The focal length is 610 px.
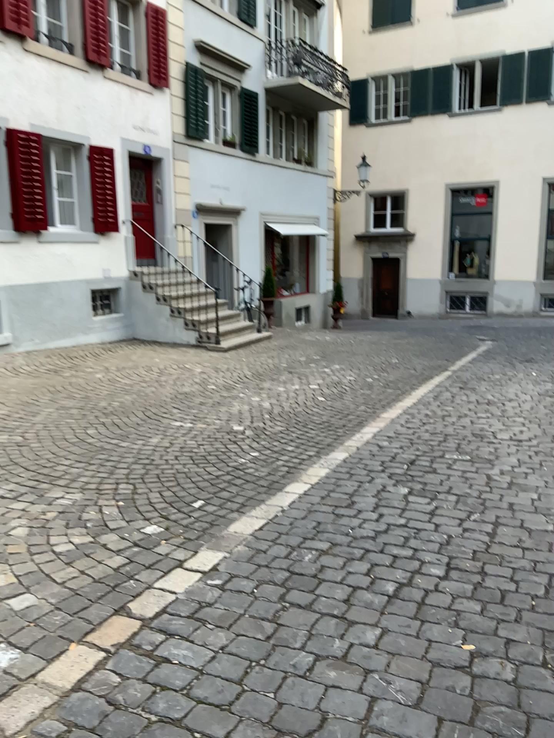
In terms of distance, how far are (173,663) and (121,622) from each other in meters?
0.33

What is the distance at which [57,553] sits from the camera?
2.79m

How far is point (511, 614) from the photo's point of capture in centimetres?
234

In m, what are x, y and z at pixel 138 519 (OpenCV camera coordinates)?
(-0.73, 0.80, 3.22)

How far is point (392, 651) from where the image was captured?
2.11m

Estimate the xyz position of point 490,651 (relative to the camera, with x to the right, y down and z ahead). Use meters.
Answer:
(0.73, 0.98, 2.11)

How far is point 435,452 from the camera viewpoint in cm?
449

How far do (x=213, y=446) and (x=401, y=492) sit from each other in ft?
5.03

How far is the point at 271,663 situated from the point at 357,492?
5.66 feet

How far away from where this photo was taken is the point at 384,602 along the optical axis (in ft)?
7.93

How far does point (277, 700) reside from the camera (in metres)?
1.87

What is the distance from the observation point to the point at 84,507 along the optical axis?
11.0 feet

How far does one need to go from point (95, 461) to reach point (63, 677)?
226 cm

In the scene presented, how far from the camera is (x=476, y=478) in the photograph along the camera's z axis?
3.91 metres

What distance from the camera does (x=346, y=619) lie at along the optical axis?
230 centimetres

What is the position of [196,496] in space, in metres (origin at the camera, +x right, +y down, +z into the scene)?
(-0.48, 0.75, 3.59)

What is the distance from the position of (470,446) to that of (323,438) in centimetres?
112
